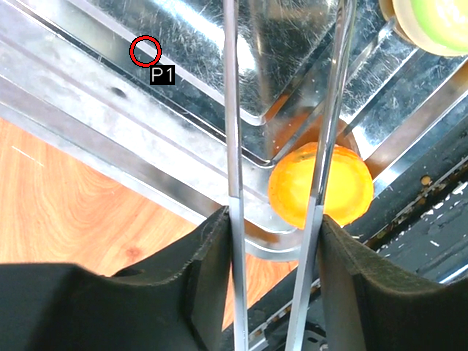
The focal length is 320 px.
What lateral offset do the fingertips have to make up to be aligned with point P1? Left 7.5 centimetres.
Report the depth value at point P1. Approx. 17.6 centimetres.
